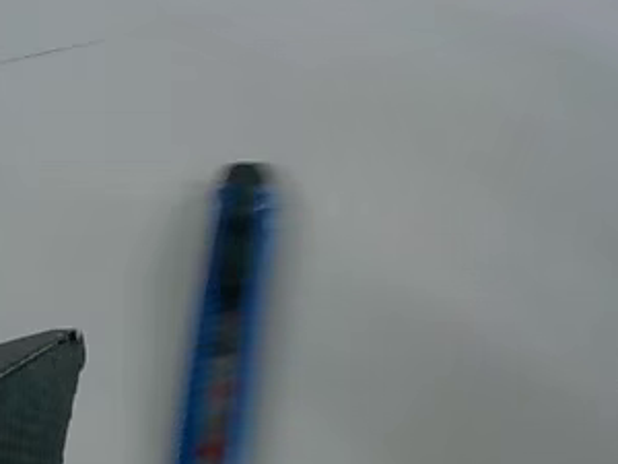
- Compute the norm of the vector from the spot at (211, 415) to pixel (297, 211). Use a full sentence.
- Pixel (297, 211) lies at a distance from the spot at (211, 415) of about 7.2 cm.
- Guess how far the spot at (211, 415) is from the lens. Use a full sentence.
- From the viewpoint of this photo, the spot at (211, 415) is 18.3 cm away.
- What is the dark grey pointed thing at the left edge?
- It looks like the tip of one of the gripper's fingers.
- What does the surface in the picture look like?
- A plain, pale grey-white surface.
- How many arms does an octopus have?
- Eight.
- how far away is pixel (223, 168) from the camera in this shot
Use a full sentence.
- In this image, the depth of pixel (223, 168) is roughly 24.4 cm.
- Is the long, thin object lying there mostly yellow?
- No, it's mostly blue.
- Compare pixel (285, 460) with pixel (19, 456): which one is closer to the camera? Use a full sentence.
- Between pixel (285, 460) and pixel (19, 456), the lens is nearest to pixel (19, 456).
